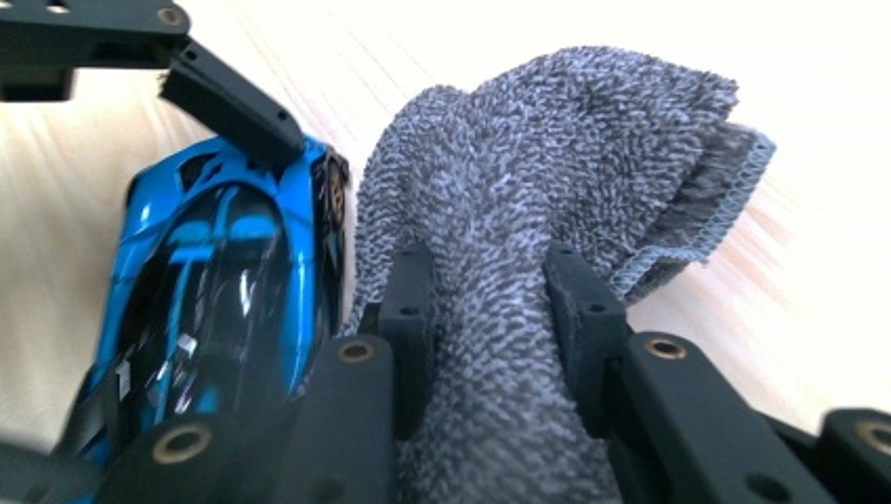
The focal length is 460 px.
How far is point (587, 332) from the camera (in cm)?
7.2
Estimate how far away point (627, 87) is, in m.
0.101
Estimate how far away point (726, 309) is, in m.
0.143
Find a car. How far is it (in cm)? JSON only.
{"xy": [223, 307], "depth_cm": 11.6}
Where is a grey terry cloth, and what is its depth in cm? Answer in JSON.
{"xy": [589, 154], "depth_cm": 10.3}
